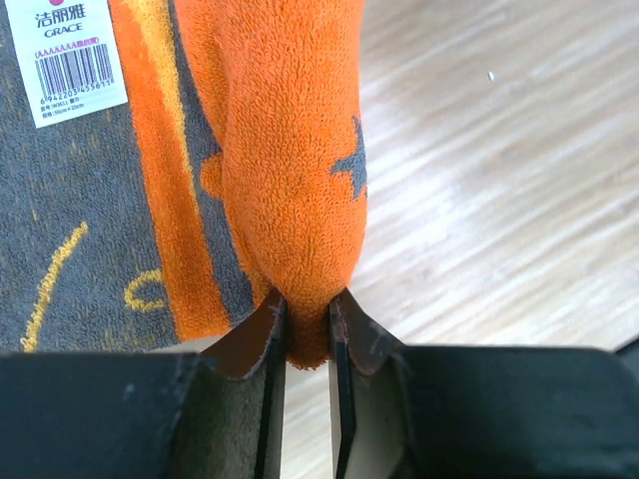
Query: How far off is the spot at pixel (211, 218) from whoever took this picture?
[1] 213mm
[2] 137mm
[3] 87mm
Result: 2
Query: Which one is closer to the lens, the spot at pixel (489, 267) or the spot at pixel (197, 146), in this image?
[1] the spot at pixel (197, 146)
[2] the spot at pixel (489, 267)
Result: 1
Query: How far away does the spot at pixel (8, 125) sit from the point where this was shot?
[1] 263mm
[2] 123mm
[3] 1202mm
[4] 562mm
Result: 2
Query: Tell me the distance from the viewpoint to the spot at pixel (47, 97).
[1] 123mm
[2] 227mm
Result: 1
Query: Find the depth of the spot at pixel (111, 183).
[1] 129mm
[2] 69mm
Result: 1
